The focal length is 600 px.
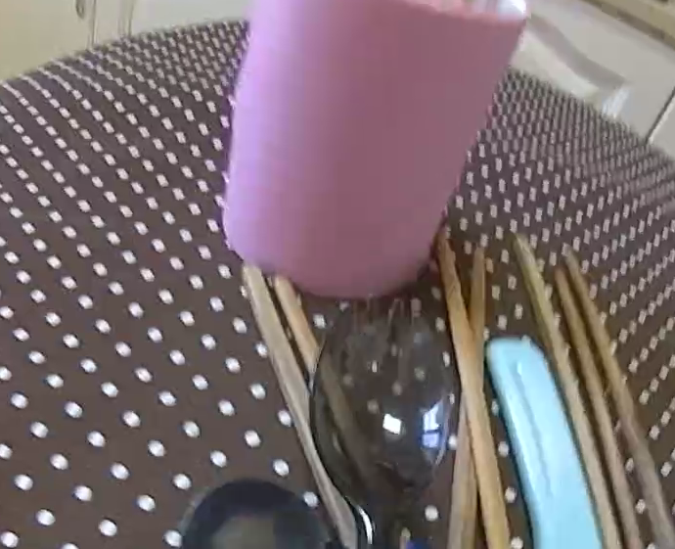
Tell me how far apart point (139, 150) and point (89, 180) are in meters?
0.031

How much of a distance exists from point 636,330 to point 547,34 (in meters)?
0.538

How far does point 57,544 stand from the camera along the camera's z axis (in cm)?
13.2

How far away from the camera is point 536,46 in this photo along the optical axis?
2.227 feet

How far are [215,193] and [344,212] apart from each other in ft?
0.273

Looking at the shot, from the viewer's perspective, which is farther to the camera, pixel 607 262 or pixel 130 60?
pixel 130 60

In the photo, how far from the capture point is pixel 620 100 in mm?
678

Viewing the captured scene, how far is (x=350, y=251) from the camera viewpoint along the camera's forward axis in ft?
0.659

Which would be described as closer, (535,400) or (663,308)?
(535,400)

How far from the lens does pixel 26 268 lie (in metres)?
0.199

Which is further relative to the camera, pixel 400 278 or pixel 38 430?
pixel 400 278

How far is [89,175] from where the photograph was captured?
24.4 cm

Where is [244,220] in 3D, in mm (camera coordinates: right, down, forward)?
(-34, -20, 218)

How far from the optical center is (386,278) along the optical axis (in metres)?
0.218

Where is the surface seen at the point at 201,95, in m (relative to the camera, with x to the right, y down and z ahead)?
(-0.073, -0.099, 0.310)

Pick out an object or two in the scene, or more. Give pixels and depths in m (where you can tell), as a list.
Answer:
- light blue sheathed knife (549, 467): 0.171 m
- pink cup (367, 120): 0.167 m
- metal spork (387, 403)

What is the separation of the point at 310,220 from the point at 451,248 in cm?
7.9

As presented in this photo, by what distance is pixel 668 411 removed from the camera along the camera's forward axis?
8.57 inches
